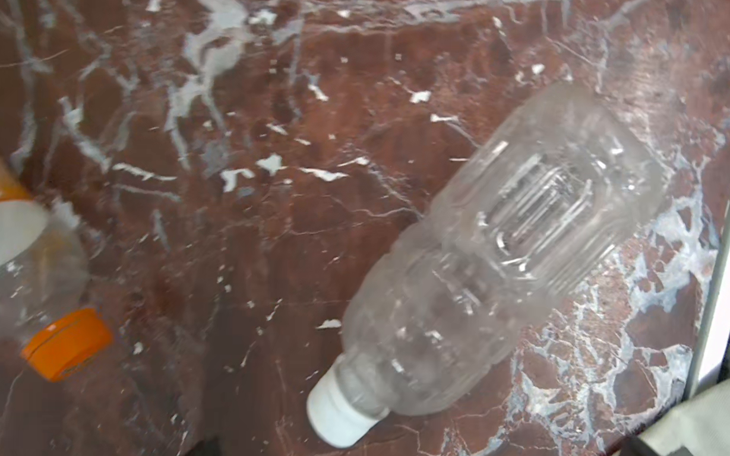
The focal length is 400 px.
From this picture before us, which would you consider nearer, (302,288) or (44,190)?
(302,288)

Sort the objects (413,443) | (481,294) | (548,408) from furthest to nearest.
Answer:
(413,443)
(548,408)
(481,294)

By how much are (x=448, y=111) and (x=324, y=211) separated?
7.7cm

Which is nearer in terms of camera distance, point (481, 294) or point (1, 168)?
point (481, 294)

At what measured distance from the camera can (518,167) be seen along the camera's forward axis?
12.8cm

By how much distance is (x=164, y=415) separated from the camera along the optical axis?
0.25m

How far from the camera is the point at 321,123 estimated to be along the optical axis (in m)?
0.20

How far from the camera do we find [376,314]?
149 mm

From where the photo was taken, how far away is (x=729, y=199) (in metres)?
0.16

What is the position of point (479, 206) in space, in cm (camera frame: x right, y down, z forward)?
(4.0, -0.7, 13.3)

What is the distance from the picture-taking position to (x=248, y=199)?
219mm

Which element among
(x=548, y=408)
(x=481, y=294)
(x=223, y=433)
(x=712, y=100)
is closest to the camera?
(x=481, y=294)

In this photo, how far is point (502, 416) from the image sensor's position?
0.20 m

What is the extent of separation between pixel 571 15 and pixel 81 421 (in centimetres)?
33.6

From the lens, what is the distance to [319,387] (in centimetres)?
17.8

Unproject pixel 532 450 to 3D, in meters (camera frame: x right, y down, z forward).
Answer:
(0.087, 0.108, 0.195)

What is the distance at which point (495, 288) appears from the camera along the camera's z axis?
13.1 cm

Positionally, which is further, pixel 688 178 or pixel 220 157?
pixel 220 157

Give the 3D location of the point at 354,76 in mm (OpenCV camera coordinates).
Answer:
(-3, -69, 198)

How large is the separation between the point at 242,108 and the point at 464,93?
11.2 centimetres

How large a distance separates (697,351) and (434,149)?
6.13 inches

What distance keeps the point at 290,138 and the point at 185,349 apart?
0.12 meters

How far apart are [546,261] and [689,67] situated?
0.12 m
